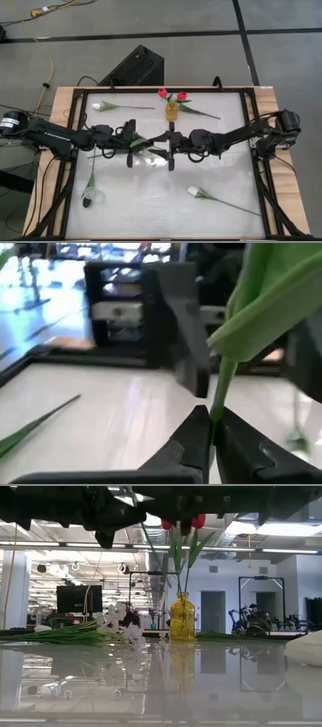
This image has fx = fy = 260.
Determine whether pixel (46,385) or pixel (33,481) is closer to the camera.
pixel (33,481)
Seen from the camera, which is farther off, the green stem at (224,383) or pixel (79,391)?
pixel (79,391)
Give me the range from the camera to pixel (17,395). I need it in cm.
52.5
From this vantage point, how far off is pixel (45,251)? I need it in cm.
368.7
Pixel (252,277) is how far from the green stem at (224,383)? I need it in cm.
3.7
Let me know the depth of pixel (252,277). I need it in cm.
7.5
How far off is pixel (285,317) from whoever took this picture? I need it in cm.
7.4
